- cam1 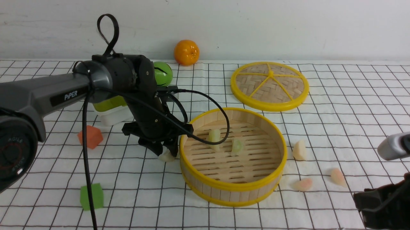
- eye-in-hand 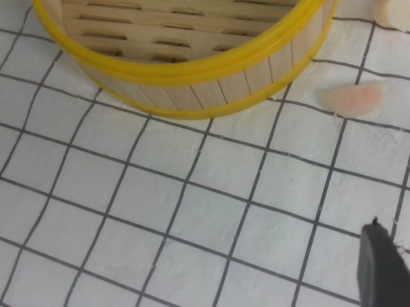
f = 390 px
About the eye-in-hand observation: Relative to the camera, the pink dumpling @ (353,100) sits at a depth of 270 millimetres.
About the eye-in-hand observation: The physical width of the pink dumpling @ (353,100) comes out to 23 millimetres.
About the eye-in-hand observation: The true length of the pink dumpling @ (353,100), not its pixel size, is 38 millimetres.
